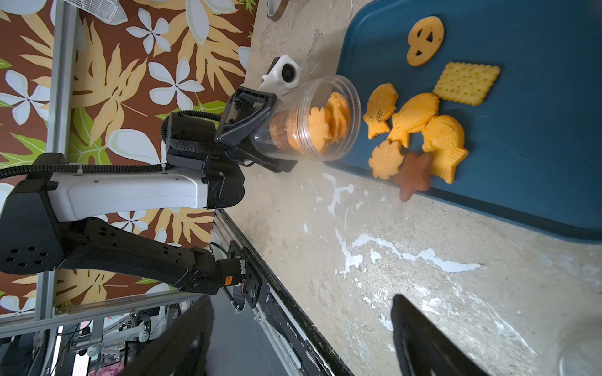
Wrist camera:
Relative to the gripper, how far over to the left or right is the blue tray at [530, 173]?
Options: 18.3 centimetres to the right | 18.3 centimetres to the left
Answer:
18.3 centimetres to the right
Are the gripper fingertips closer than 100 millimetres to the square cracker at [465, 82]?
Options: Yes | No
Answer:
No
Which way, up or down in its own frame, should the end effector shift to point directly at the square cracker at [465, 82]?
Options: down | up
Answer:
up
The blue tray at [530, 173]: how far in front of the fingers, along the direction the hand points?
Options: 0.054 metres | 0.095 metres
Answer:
0.095 metres
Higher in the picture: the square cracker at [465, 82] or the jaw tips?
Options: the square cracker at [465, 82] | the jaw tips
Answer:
the square cracker at [465, 82]
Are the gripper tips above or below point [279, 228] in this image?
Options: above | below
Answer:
below
